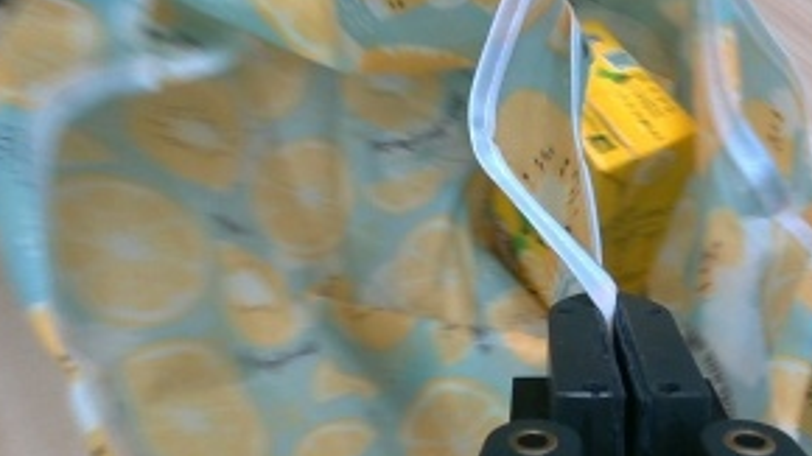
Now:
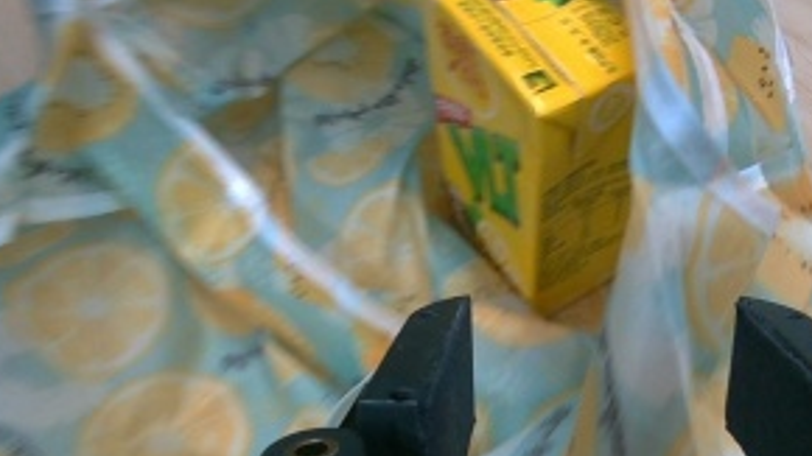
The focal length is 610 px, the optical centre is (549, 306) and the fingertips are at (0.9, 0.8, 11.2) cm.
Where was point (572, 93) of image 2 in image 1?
[627, 154]
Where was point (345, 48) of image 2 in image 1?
[399, 80]
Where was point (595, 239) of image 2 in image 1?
[624, 272]
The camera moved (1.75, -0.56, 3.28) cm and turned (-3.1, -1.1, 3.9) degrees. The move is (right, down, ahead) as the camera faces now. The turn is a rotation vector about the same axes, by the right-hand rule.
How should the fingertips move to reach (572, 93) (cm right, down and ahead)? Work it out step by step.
Same point in image 1: (627, 154)
Lens distortion: small
Without the rotation = (627, 154) rotated by (3.1, 1.1, -3.9) degrees = (628, 113)
Parallax in x = 628 - 572 = 56 px
Pixels from centre = 628 - 549 = 79 px
Depth = (focal length * move right - pixels from centre * move ahead) / parallax = (610 * 1.75 - 79 * 3.28) / 56 = (1067.5 - 259.12) / 56 = 808.38 / 56 = 14.4 cm
Right of the camera = (x - centre x) * depth / focal length = (572 - 549) * 14.4 / 610 = 0.5 cm
Down from the camera = (y - centre y) * depth / focal length = (93 - 306) * 14.4 / 610 = -5.0 cm
From the fingertips = (right, down, depth) - fingertips = (0.5, -5.0, 14.4) - (0.9, 0.8, 11.2) = (-0.4, -5.8, 3.2) cm
Is that point where the fingertips would close? no
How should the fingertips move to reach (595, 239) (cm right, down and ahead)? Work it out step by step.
Same point in image 1: (624, 272)
Lens distortion: small
Without the rotation = (624, 272) rotated by (3.1, 1.1, -3.9) degrees = (633, 233)
Parallax in x = 633 - 595 = 38 px
Pixels from centre = 633 - 549 = 84 px
Depth = (focal length * move right - pixels from centre * move ahead) / parallax = (610 * 1.75 - 84 * 3.28) / 38 = (1067.5 - 275.52) / 38 = 791.98 / 38 = 20.8 cm
Right of the camera = (x - centre x) * depth / focal length = (595 - 549) * 20.8 / 610 = 1.6 cm
Down from the camera = (y - centre y) * depth / focal length = (239 - 306) * 20.8 / 610 = -2.3 cm
From the fingertips = (right, down, depth) - fingertips = (1.6, -2.3, 20.8) - (0.9, 0.8, 11.2) = (0.7, -3.1, 9.6) cm
Is that point where the fingertips would close? no
